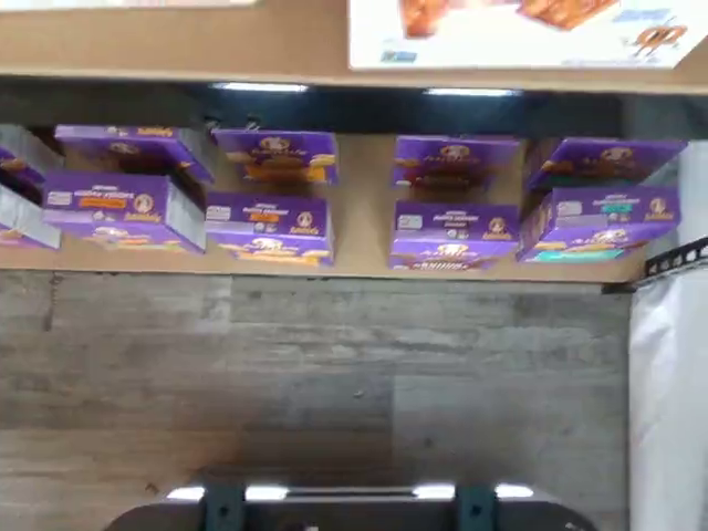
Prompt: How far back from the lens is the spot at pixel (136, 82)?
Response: About 12in

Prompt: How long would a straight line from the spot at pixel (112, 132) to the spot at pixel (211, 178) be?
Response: About 8in

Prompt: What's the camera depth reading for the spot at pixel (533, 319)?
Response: About 39in

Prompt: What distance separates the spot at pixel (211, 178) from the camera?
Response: About 37in

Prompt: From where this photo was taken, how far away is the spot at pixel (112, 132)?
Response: About 30in

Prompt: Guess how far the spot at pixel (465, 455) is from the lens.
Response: About 38in

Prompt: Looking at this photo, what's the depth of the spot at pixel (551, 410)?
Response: About 39in

